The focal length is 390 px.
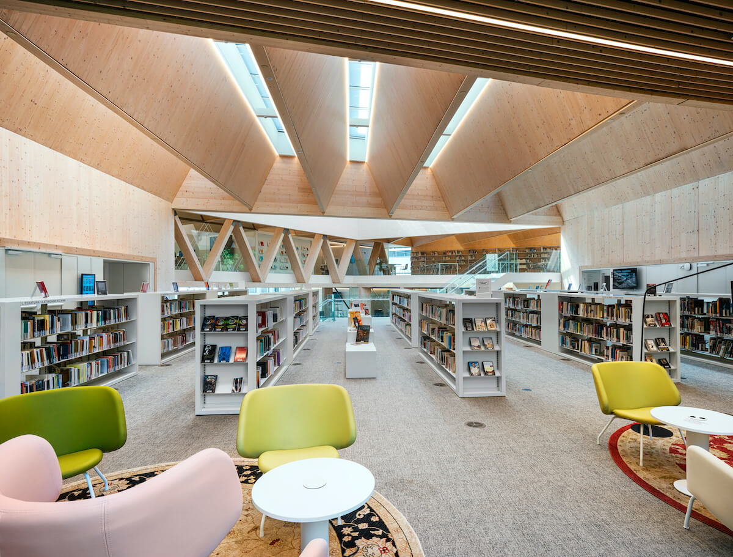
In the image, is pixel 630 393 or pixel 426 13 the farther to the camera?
pixel 630 393

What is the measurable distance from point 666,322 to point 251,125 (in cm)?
913

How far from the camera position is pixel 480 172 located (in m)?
9.62

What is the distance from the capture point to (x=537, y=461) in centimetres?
376

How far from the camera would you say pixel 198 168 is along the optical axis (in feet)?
26.3

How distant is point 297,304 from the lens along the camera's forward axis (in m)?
10.1

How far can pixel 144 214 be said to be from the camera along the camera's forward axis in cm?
991

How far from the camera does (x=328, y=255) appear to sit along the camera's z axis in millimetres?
19609

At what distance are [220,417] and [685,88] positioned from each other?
260 inches

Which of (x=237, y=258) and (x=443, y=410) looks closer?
(x=443, y=410)

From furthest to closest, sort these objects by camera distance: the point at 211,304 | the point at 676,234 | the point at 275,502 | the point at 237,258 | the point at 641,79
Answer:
1. the point at 237,258
2. the point at 676,234
3. the point at 211,304
4. the point at 641,79
5. the point at 275,502

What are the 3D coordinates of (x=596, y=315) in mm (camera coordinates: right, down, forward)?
(4831, 783, 8180)

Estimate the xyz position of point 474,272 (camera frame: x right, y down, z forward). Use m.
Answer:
(4.78, -0.27, 17.25)

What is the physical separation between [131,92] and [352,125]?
541 cm

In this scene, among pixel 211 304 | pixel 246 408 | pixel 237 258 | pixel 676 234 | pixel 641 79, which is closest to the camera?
pixel 246 408

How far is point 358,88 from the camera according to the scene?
8133mm

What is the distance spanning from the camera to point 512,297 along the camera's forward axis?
12.4 metres

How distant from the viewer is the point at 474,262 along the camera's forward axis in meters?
18.0

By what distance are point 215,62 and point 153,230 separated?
5.55 meters

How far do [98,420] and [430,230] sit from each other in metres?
16.4

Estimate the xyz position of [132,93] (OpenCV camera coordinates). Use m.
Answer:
(-3.34, -2.65, 5.57)

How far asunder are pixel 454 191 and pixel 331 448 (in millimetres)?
9643

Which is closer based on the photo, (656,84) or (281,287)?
(656,84)
